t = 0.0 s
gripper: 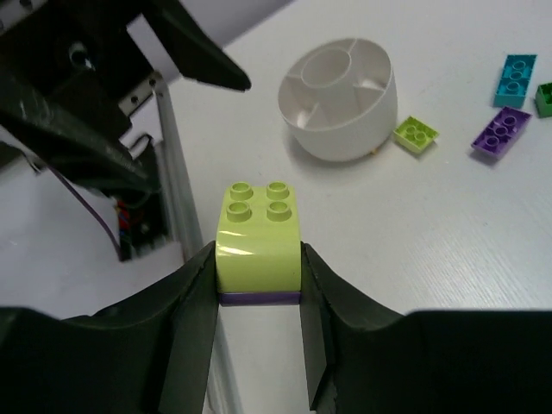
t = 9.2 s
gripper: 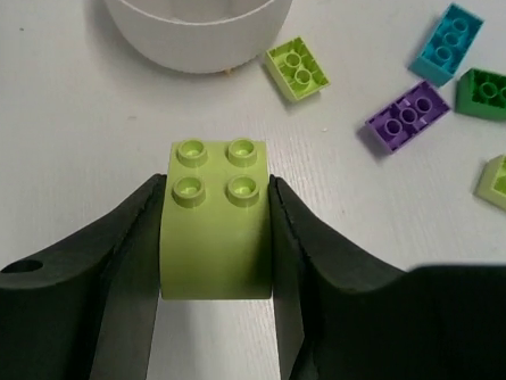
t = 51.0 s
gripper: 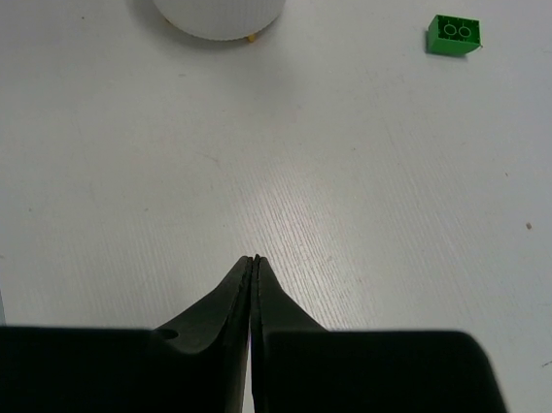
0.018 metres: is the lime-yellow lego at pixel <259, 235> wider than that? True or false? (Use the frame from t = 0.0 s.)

True.

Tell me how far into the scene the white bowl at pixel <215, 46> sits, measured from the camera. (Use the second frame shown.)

0.301 metres.

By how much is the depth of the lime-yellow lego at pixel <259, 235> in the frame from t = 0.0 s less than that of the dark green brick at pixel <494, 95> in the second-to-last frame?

0.218 metres.

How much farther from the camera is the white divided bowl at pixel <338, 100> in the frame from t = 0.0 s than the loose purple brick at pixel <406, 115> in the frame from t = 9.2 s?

0.053 metres.

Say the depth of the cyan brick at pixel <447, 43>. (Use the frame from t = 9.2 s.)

0.364 metres.

